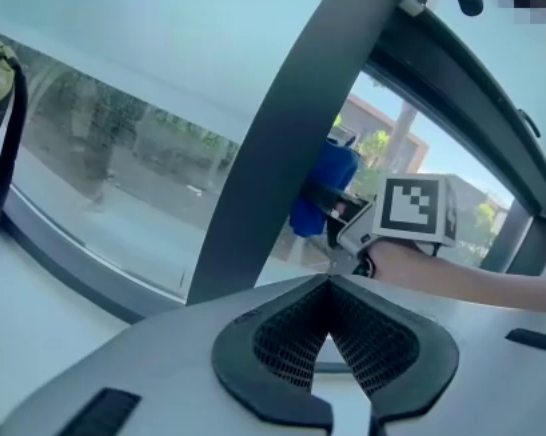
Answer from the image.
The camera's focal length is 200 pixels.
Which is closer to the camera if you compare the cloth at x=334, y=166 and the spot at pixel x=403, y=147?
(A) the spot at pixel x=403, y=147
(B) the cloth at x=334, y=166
B
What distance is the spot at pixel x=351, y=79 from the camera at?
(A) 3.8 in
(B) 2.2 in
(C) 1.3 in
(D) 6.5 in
D
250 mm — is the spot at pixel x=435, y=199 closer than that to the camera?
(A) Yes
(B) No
A
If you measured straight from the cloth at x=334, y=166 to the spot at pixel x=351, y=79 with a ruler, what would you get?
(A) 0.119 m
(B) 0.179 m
A
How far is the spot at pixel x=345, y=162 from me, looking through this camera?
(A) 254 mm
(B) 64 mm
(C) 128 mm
A
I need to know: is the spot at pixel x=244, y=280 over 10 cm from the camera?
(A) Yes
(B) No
A
